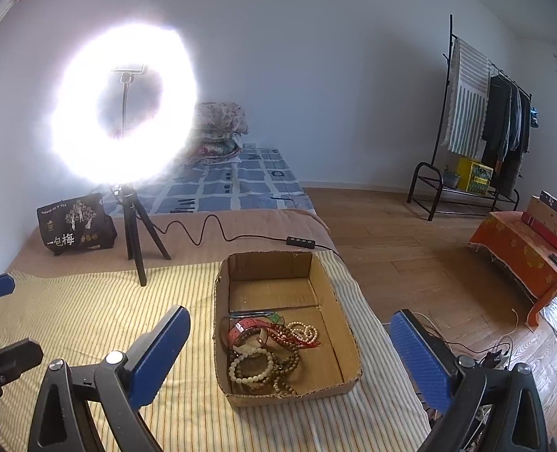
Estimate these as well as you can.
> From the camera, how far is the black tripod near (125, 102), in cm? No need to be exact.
roughly 32 cm
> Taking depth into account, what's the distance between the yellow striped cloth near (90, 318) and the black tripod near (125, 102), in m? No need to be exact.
roughly 0.39 m
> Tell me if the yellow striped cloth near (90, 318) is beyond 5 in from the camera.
yes
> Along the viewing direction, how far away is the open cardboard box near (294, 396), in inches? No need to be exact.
roughly 8 in
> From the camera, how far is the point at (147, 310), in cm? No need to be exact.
roughly 36 cm
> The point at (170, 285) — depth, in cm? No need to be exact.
roughly 42 cm
